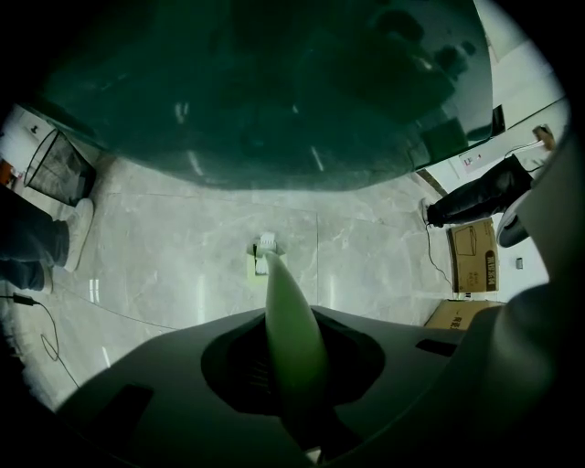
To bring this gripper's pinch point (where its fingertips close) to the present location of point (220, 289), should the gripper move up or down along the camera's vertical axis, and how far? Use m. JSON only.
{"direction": "down", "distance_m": 0.104}

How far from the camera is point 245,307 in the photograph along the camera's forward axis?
1.202 feet

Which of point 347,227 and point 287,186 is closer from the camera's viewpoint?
point 287,186

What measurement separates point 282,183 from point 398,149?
32.2 cm

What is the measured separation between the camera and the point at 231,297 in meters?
0.36

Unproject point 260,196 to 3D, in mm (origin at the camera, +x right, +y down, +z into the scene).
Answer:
(-103, -126, 445)

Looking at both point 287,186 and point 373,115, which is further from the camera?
point 287,186

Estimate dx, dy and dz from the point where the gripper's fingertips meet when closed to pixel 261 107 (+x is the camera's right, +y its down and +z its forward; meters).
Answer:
(-0.047, -0.220, 0.030)

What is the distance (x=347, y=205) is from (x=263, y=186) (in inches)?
14.18

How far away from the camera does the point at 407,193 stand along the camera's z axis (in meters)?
0.80

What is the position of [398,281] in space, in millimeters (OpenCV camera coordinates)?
(553, 243, 598)

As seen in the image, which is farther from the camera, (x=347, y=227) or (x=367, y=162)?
(x=347, y=227)

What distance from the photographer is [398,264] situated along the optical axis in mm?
616

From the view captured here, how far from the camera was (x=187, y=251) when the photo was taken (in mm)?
343

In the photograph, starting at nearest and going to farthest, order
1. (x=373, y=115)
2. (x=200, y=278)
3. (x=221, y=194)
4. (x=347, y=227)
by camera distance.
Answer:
(x=373, y=115) < (x=200, y=278) < (x=221, y=194) < (x=347, y=227)

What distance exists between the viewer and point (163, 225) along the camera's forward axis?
329 mm

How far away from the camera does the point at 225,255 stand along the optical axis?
377 mm

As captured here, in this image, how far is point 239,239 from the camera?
0.40 metres

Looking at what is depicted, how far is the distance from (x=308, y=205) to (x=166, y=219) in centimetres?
47.5

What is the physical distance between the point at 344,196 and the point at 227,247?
0.50 meters

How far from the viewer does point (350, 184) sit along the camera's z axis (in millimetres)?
461

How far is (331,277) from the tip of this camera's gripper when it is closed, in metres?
0.40

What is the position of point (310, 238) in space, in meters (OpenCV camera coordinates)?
(0.063, 0.012, 0.473)

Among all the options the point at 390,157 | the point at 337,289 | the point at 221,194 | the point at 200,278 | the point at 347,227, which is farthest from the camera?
the point at 347,227

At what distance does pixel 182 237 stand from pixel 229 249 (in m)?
0.15

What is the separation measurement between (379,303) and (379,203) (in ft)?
1.63

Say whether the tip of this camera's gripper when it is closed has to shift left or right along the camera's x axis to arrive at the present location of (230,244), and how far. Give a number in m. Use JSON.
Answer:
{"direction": "left", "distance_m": 0.189}
